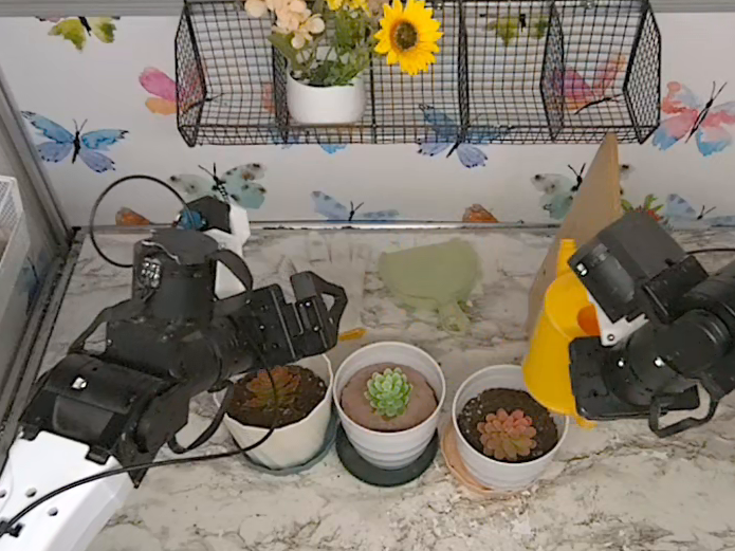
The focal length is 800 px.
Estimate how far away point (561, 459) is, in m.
0.988
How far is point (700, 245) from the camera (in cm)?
121.7
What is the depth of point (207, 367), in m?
0.585
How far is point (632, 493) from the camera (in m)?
0.964
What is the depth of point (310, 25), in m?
0.862
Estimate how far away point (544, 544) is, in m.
0.921
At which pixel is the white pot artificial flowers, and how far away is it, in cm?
(332, 32), 87.6 cm
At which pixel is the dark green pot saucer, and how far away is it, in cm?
(379, 475), 95.6 cm
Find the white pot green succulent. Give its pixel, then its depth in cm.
(390, 395), 91.7 cm
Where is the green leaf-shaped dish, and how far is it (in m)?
(443, 276), 1.189 m
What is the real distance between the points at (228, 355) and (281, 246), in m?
0.639
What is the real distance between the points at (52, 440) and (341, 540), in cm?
50.2
